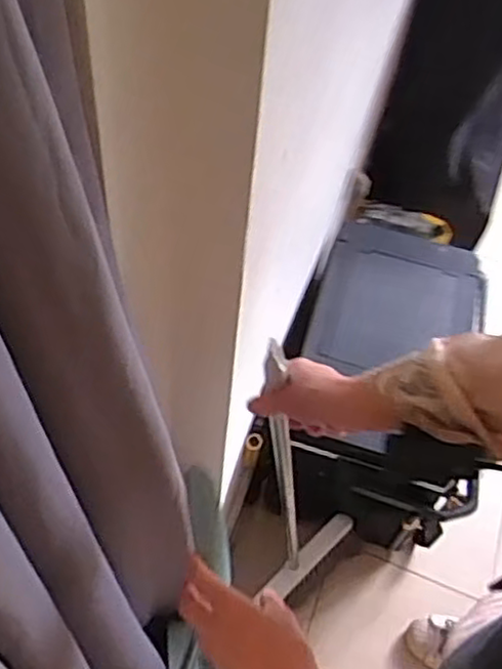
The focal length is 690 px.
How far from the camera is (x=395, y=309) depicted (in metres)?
1.34

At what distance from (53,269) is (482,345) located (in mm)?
308

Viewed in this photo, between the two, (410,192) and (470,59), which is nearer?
(470,59)

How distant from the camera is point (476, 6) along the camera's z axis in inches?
53.27

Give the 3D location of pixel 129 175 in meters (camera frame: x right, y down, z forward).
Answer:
(-0.147, -0.193, 0.823)

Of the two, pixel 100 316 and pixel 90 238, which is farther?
pixel 100 316

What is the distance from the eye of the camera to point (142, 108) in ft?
2.51

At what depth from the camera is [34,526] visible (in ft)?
1.81

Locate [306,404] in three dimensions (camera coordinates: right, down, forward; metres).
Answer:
(0.048, 0.059, 0.603)

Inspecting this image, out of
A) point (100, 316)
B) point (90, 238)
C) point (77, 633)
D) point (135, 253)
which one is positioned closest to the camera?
point (90, 238)

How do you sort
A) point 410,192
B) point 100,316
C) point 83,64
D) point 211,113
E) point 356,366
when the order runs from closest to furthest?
point 83,64, point 100,316, point 211,113, point 356,366, point 410,192

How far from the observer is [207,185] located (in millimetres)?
854

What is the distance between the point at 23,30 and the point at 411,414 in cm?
37.6

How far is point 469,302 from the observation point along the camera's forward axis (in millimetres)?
1340

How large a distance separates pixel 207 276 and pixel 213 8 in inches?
14.68

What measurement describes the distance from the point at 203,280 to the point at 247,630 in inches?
20.20

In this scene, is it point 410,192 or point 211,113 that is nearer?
point 211,113

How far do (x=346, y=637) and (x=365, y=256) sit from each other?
2.259 ft

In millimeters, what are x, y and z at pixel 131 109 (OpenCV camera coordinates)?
(-136, -256, 762)

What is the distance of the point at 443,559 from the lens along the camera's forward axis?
1330 millimetres

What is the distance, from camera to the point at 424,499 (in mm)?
1126

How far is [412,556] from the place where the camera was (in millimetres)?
1335

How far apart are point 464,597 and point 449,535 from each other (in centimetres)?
10.8
